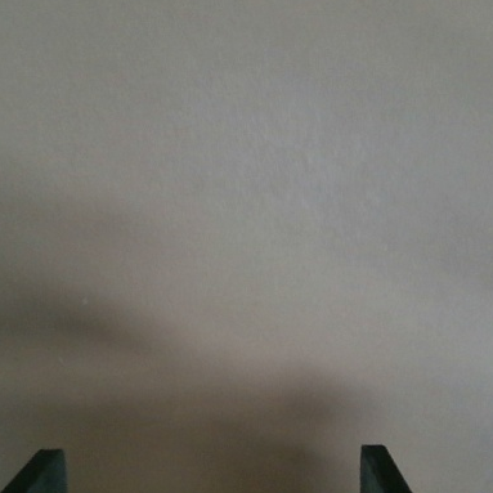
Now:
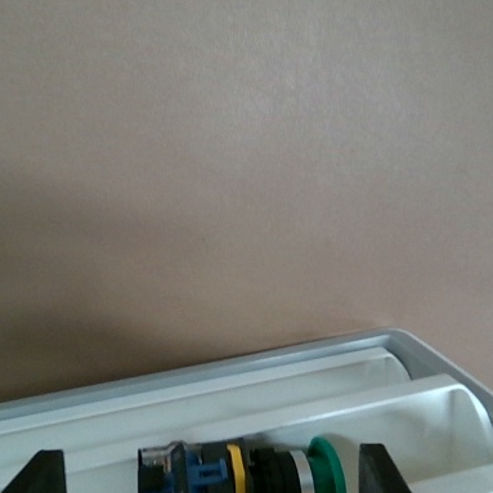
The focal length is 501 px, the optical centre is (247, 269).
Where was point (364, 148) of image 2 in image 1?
[402, 426]
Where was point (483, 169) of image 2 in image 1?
out of view
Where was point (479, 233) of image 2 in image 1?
[486, 488]
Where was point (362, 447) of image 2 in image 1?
on the gripper
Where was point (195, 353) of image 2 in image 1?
out of view
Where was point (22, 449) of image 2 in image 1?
out of view
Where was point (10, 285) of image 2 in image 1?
out of view
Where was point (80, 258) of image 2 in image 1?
out of view
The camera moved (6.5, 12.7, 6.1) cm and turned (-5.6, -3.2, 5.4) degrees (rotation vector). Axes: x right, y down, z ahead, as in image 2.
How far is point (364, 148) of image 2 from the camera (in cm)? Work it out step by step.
In image 1: (402, 426)
Lens distortion: small
Corrected for the turn = (402, 426) rotated by (5.6, 3.2, -5.4) degrees = (441, 360)
Shift in y = 360 - 148 = 212 px
Pixels from centre = 360 - 269 = 91 px
Depth = (focal length * move down - pixels from centre * move ahead) / shift = (501 * 12.7 - 91 * 6.1) / 212 = (6362.7 - 555.1) / 212 = 5807.6 / 212 = 27.4 cm
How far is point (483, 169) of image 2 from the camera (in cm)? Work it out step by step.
In image 1: out of view, so can't triangulate
Estimated depth ≈ 28.8 cm
